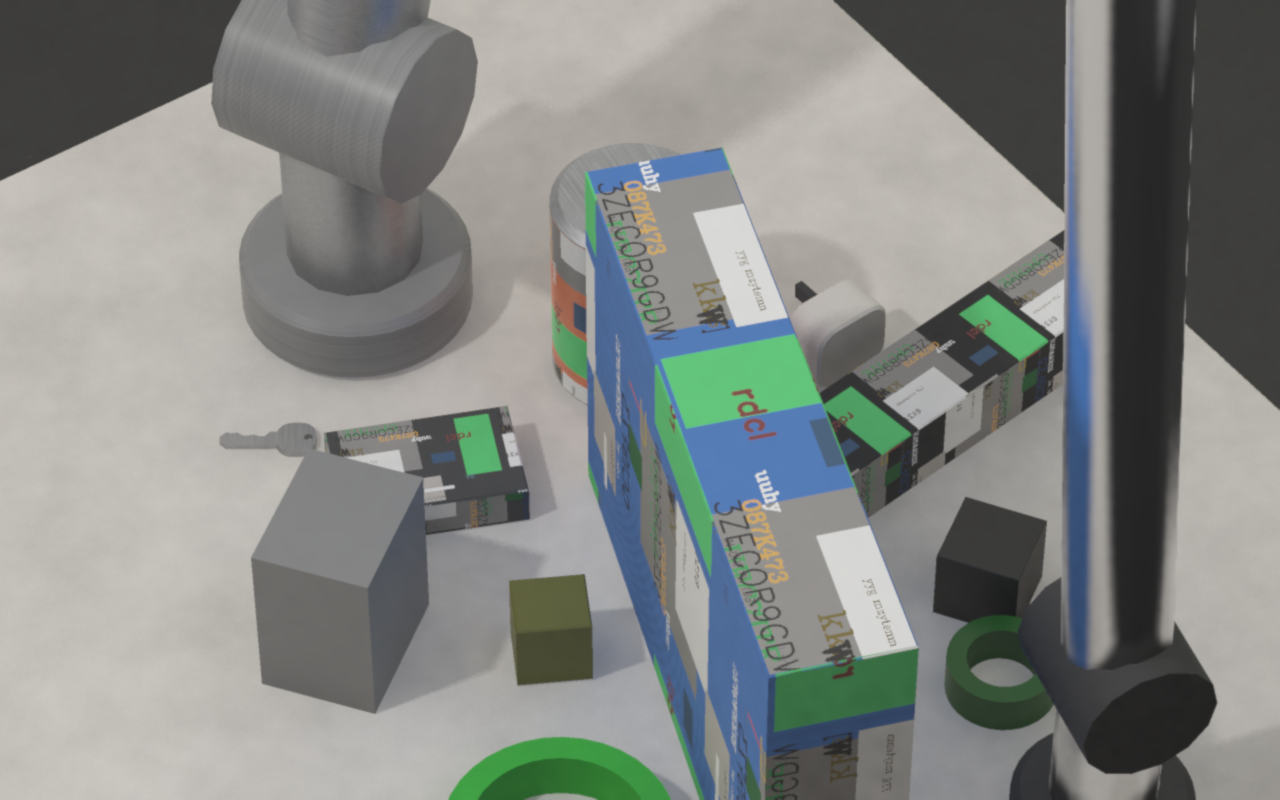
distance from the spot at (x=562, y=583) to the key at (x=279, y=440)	0.2 m.
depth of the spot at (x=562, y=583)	2.1 m.
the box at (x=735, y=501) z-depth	2.0 m.
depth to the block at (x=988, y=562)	2.2 m.
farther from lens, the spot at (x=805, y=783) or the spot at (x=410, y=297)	The spot at (x=410, y=297).
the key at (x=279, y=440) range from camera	2.2 m.
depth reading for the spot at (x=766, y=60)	2.4 m.
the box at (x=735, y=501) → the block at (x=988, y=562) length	0.2 m.
